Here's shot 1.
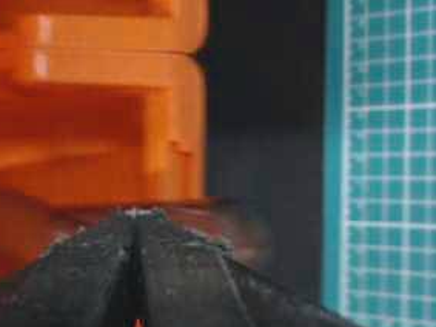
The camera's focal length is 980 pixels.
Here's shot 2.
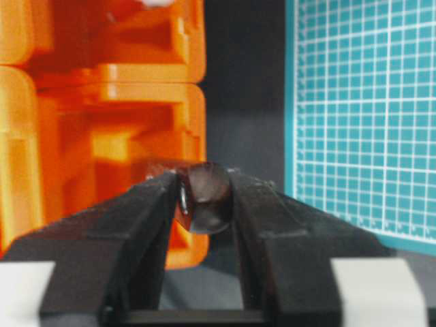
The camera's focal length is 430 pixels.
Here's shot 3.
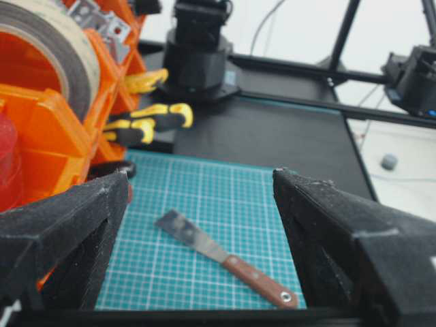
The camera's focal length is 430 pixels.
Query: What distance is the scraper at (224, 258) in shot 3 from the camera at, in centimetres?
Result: About 55.1 centimeters.
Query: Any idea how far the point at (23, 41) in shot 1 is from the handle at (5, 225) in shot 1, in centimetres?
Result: I get 10.9 centimeters.
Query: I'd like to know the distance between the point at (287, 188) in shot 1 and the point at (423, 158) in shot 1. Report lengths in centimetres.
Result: approx 6.9 centimeters
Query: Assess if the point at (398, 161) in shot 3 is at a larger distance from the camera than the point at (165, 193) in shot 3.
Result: yes
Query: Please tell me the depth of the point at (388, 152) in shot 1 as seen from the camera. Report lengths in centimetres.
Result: 42.9 centimeters, roughly.
